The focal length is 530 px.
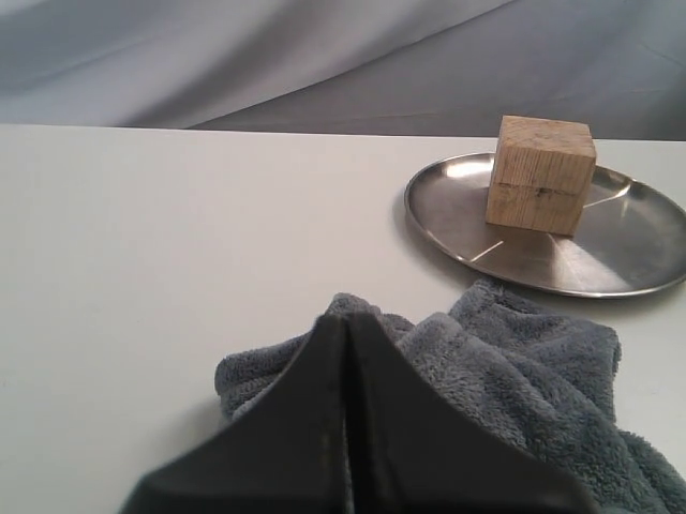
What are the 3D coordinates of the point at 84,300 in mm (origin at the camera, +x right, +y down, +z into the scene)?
(-189, 49, 392)

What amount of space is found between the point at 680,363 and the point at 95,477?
14.22 inches

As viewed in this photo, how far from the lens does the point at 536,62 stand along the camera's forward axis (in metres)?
1.119

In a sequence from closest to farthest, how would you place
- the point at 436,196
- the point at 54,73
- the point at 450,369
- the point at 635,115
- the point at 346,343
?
the point at 346,343
the point at 450,369
the point at 436,196
the point at 54,73
the point at 635,115

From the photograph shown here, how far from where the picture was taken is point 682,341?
37.0cm

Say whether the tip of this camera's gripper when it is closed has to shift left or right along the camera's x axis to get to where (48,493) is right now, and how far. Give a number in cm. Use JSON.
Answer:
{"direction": "left", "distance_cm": 14.9}

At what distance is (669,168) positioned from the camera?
610 mm

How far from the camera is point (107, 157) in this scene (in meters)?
0.597

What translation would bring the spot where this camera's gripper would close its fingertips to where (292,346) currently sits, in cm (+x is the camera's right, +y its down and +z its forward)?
(-2.9, 3.1, 17.4)

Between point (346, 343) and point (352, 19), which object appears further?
point (352, 19)

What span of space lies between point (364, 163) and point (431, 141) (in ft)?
0.366

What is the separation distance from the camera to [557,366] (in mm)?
282

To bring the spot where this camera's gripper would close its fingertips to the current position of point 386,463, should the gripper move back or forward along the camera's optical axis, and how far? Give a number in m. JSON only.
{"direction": "back", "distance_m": 0.059}

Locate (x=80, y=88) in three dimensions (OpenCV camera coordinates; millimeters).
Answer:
(-516, -288, 1056)

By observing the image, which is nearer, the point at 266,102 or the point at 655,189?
the point at 655,189

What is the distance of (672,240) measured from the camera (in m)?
0.472

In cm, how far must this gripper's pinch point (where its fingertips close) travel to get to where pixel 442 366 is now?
12.2

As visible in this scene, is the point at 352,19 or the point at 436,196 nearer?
the point at 436,196

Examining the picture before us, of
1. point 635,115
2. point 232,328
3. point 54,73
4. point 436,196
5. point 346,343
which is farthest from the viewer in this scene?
point 635,115

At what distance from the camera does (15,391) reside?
0.322 meters

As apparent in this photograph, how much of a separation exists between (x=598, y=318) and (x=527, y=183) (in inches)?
5.39

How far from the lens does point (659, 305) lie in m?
0.403

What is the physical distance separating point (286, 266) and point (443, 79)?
0.832 metres

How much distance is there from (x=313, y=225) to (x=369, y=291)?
107mm

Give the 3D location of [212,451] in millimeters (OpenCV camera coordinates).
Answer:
(-16, 27, 66)

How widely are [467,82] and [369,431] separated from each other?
1155 mm

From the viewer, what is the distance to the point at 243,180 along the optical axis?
55.9 centimetres
